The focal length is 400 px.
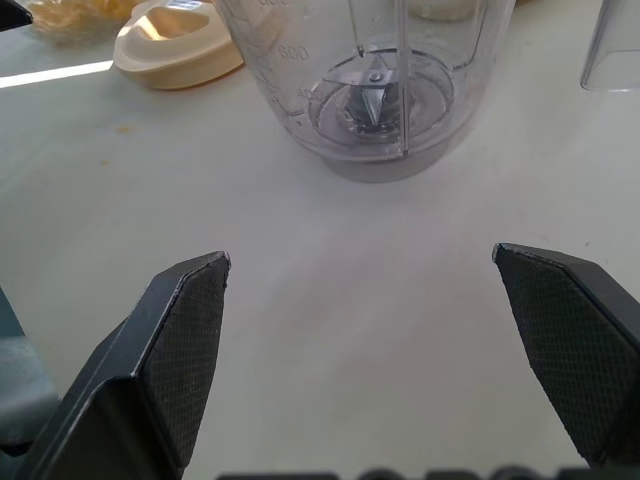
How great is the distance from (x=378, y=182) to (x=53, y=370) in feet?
0.577

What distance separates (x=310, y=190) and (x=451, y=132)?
0.078m

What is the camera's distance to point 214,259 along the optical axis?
0.092 metres

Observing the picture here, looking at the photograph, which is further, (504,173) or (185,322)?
(504,173)

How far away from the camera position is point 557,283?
7.6cm

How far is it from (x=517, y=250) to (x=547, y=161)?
0.377 feet

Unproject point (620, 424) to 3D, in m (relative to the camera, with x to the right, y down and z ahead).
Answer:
(0.048, 0.029, 0.061)

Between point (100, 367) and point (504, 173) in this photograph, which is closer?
point (100, 367)

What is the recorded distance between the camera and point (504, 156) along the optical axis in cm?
18.9

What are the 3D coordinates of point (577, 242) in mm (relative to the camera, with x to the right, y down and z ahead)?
(102, 1, 152)

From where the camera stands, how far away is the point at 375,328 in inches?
5.74

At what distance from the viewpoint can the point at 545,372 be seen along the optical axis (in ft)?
0.263

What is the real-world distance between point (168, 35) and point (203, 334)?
0.305m

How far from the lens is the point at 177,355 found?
67 mm

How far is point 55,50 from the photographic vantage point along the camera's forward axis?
383mm

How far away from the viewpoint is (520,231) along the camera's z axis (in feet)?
0.529

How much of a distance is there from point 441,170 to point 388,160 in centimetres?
2.6

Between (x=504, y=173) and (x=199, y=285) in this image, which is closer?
(x=199, y=285)

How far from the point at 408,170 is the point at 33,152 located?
27.1cm

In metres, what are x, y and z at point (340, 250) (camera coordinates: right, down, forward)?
(0.011, 0.005, 0.176)

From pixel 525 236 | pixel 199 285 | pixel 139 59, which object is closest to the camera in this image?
pixel 199 285

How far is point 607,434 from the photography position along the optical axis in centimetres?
6.3

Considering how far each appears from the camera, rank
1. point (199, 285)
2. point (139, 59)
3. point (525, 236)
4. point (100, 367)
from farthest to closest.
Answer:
point (139, 59)
point (525, 236)
point (199, 285)
point (100, 367)
